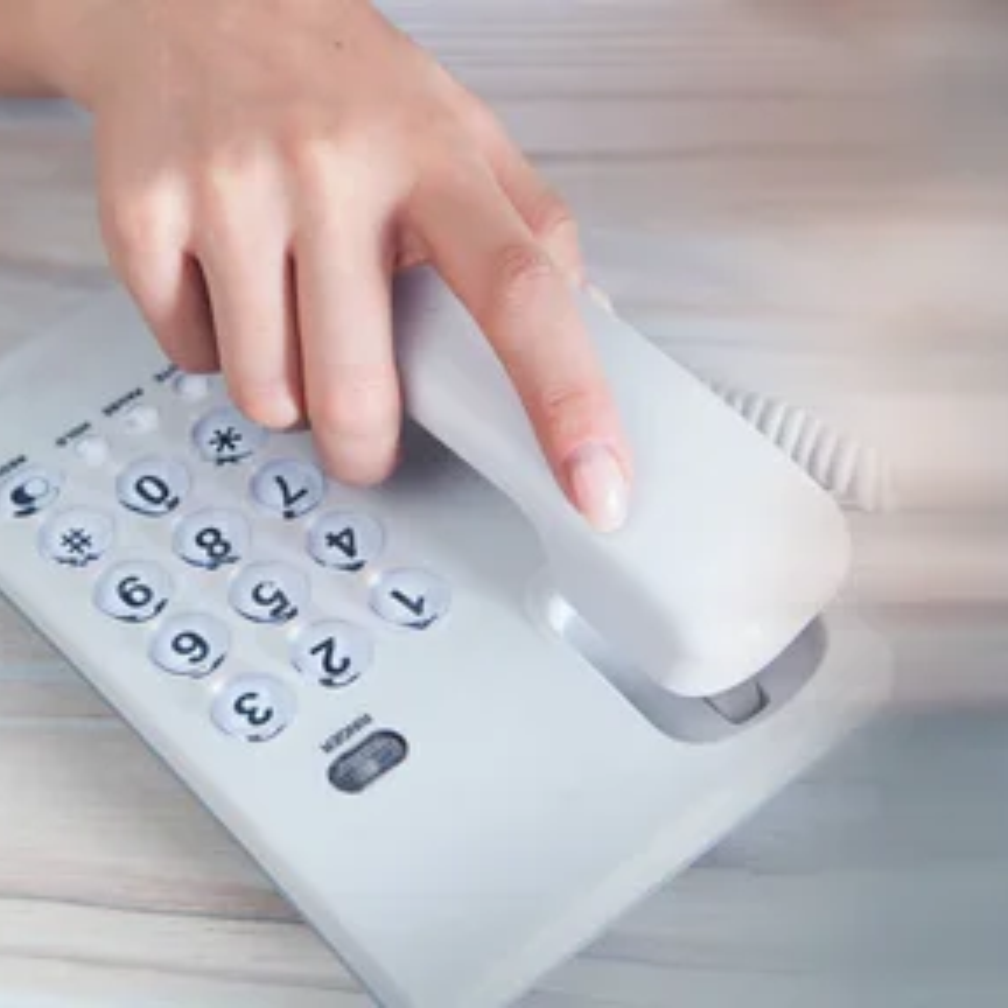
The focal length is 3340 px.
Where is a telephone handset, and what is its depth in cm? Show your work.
Pixel: (687, 505)
Edges: (397, 306), (803, 628)
Size in the image = √((803 - 397)² + (628 - 306)²) = 518 px
Actual size ≈ 13.5 cm
Distance from the camera = focal length × actual size / size in the image = 3340 × 13.5 / 518 = 87.0 cm
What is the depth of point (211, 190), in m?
0.933
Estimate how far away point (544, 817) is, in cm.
86.8
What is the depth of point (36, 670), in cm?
92.3
